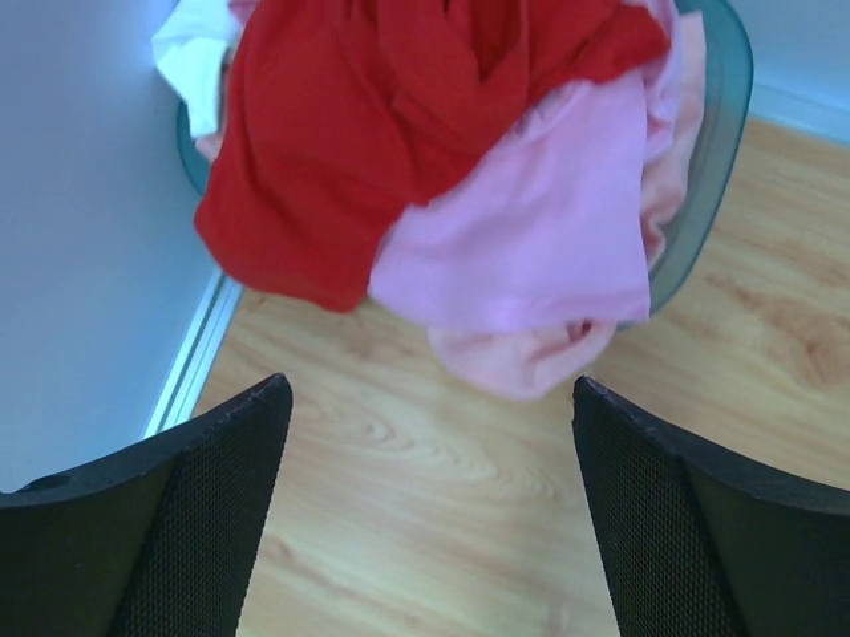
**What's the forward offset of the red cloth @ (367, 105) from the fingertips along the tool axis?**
The red cloth @ (367, 105) is 170 millimeters ahead.

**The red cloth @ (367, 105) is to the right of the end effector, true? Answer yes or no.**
no

